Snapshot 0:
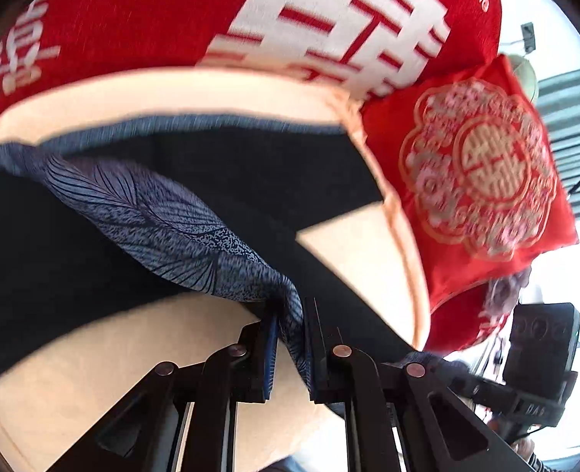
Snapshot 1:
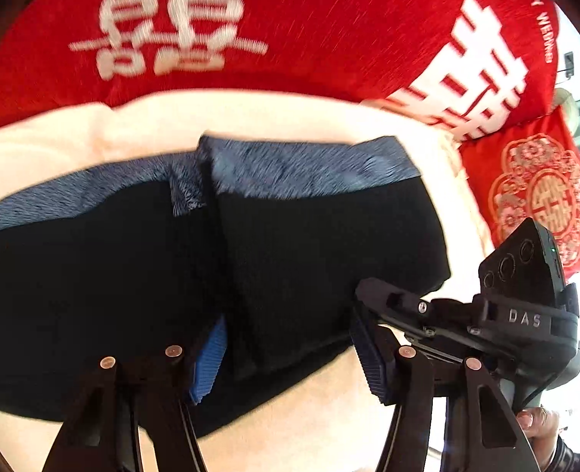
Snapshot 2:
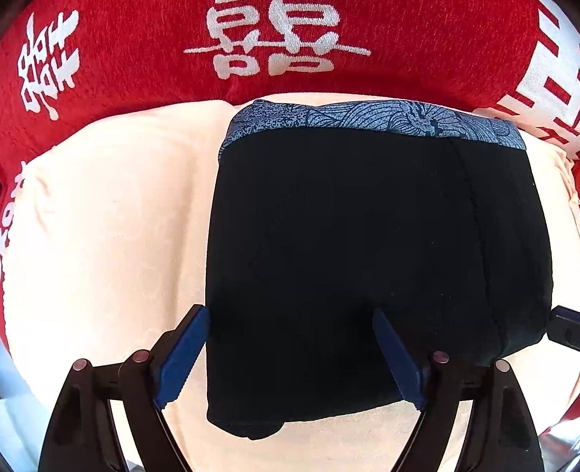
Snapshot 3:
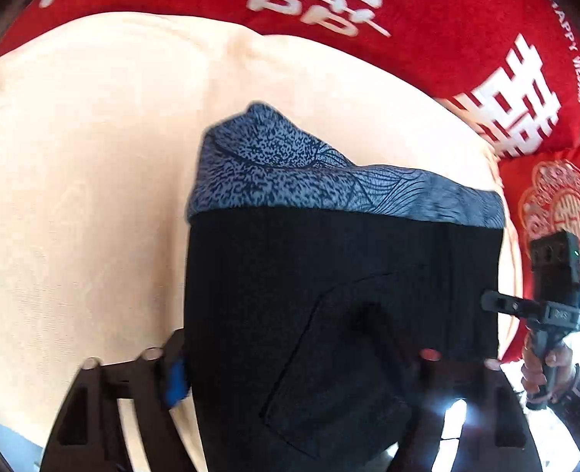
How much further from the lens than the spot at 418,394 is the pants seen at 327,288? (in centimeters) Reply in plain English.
Measured from the camera, the pants seen at 327,288 sit behind the spot at 418,394 by 4 centimetres.
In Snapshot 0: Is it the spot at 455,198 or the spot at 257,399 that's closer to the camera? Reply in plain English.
For the spot at 455,198 versus the spot at 257,399, closer to the camera is the spot at 257,399.
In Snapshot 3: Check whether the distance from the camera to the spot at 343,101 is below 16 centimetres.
No.
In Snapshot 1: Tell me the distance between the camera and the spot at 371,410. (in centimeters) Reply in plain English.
The picture puts the spot at 371,410 at a depth of 18 centimetres.
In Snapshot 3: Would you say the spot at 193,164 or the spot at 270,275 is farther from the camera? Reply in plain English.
Ranking the spot at 193,164 and the spot at 270,275 by depth, the farther comes out as the spot at 193,164.
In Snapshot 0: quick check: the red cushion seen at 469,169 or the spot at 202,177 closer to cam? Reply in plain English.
Depth-wise, of the red cushion seen at 469,169 and the spot at 202,177, the nearer is the spot at 202,177.
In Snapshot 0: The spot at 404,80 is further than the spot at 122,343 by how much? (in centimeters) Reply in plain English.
From the viewpoint, the spot at 404,80 is farther than the spot at 122,343 by approximately 22 centimetres.
